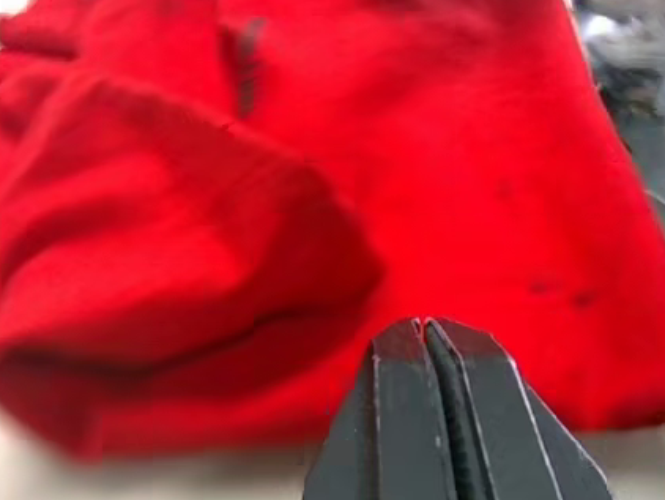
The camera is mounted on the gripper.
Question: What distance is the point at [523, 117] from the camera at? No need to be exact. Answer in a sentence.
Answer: The point at [523, 117] sits about 19cm away.

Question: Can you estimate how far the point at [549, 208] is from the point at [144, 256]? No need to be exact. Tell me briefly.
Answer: Roughly 10cm.

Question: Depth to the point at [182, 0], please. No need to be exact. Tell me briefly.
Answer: Looks like 19cm.

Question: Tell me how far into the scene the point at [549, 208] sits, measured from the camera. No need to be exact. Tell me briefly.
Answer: Roughly 16cm from the viewpoint.

